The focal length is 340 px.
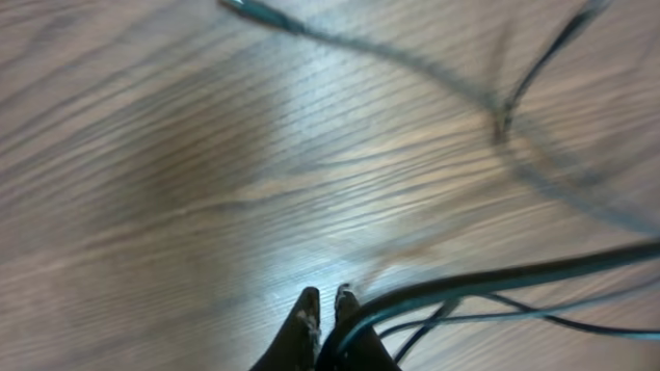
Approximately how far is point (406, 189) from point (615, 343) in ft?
0.90

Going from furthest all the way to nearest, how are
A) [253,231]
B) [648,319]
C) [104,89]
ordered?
[648,319]
[253,231]
[104,89]

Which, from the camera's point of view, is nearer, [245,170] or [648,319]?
[245,170]

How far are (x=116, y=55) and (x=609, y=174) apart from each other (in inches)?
13.66

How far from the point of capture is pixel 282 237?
8.95 inches

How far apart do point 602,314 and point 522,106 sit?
0.22 meters

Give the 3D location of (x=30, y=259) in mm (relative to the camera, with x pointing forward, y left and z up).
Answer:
(203, 181, -45)

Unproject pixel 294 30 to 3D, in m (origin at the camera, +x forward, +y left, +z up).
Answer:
(0.194, 0.020, 0.089)

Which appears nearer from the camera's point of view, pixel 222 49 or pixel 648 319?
pixel 222 49

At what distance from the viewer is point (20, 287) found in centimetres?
20.7

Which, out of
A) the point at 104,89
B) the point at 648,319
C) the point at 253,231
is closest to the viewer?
the point at 104,89

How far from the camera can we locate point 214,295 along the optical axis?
0.756 feet

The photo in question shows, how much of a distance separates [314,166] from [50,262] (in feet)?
0.57

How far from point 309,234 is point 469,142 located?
12.6 centimetres

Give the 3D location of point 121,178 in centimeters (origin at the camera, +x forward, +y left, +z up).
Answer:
(20.0, 12.4, 0.4)

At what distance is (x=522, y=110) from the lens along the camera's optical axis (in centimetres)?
23.1

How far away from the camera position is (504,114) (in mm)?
230

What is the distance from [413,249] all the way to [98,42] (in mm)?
232

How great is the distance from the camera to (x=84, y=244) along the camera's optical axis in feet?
0.68

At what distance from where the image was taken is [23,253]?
202mm

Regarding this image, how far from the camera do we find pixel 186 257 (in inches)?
8.65

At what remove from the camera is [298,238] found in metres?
0.23

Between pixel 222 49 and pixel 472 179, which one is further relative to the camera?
pixel 472 179
